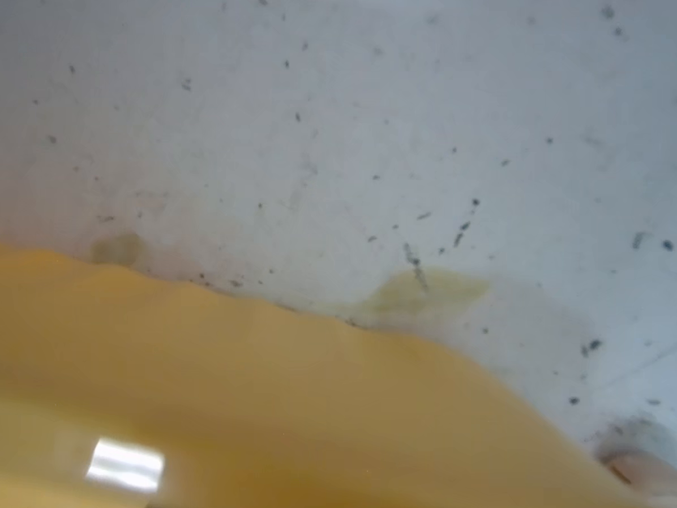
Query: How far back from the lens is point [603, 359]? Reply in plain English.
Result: Looking through the camera, point [603, 359] is about 10.2 cm away.
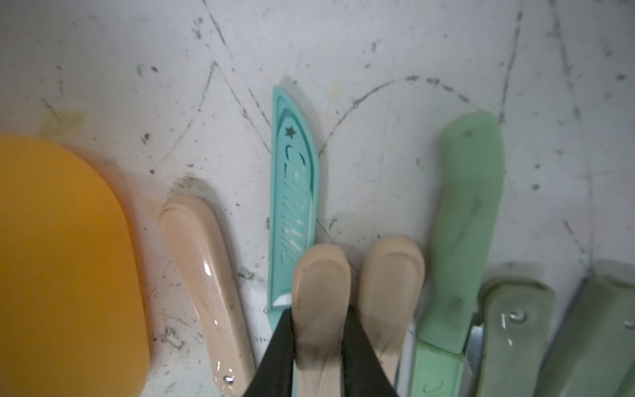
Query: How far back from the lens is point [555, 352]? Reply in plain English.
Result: Looking through the camera, point [555, 352] is about 9.0 cm away.
